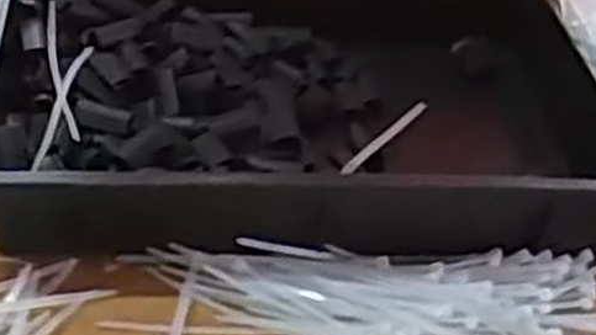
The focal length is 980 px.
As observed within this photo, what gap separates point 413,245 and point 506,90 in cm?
19.5

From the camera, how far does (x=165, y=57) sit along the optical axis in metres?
0.617

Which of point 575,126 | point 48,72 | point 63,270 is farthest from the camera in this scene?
point 575,126

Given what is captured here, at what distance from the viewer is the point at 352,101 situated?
63.7 cm

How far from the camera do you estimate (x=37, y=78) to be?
1.872 ft

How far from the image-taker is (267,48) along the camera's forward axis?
65.4cm

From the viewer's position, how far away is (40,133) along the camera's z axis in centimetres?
54.2

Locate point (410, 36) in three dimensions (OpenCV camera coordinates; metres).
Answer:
(0.079, -0.093, 0.707)

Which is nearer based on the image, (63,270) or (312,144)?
(63,270)

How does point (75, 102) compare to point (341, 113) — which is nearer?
point (75, 102)

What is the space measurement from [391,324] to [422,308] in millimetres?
20

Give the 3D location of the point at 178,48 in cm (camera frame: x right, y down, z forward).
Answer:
(-7.5, -7.4, 61.7)

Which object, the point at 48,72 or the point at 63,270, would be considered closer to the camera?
the point at 63,270

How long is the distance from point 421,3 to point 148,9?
0.193m

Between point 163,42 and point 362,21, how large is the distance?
0.154 m

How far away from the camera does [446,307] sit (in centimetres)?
50.8

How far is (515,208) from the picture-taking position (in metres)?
0.521

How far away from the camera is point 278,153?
0.577 m

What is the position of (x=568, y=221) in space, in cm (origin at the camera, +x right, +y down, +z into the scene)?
(14.4, 2.9, 53.0)

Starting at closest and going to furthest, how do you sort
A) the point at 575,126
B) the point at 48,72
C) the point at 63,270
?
the point at 63,270 → the point at 48,72 → the point at 575,126

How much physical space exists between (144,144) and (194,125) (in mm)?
52

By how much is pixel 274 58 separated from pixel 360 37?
0.081 meters

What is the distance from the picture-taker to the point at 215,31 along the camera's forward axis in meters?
0.646
